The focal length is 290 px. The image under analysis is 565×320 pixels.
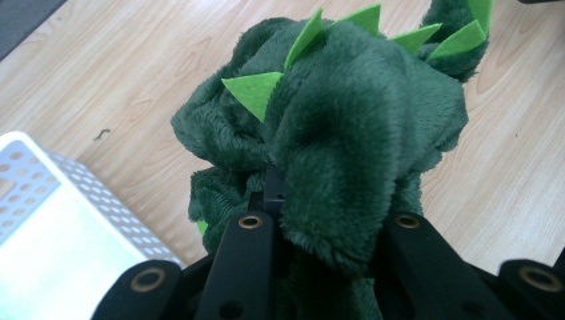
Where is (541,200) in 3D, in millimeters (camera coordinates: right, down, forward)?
(239, 38, 263)

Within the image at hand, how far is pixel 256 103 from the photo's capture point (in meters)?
0.082

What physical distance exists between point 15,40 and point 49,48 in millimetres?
48

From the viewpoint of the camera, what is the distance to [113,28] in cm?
34.4

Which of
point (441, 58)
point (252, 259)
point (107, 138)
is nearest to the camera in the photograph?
point (252, 259)

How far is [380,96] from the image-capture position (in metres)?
0.062

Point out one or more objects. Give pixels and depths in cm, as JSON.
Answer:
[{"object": "toy", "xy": [347, 134], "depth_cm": 6.6}]

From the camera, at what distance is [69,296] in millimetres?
272

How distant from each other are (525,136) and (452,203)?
0.329 ft

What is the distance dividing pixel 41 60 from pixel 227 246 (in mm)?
411

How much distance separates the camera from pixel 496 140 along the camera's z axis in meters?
0.278

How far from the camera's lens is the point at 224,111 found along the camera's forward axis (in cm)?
10.6

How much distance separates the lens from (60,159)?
0.262m

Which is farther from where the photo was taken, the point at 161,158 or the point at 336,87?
the point at 161,158

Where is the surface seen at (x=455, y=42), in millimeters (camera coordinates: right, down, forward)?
(53, -36, 87)

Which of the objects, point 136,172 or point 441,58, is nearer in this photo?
point 441,58

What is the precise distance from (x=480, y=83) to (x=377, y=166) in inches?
12.03

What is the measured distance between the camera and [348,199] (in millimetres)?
66
